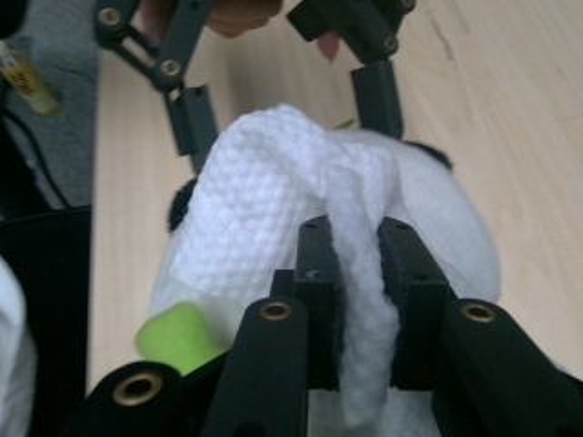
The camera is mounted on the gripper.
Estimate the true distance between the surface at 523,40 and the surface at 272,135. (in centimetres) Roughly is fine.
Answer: That's roughly 30 centimetres.
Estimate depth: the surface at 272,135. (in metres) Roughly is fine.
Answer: 0.11 metres or so.
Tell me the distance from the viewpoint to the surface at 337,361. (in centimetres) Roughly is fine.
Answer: It's 8 centimetres away.
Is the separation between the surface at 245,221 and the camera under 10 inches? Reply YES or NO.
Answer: YES
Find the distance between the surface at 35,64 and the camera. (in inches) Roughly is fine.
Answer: Approximately 47 inches.
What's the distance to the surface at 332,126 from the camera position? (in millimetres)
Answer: It's 270 millimetres away.
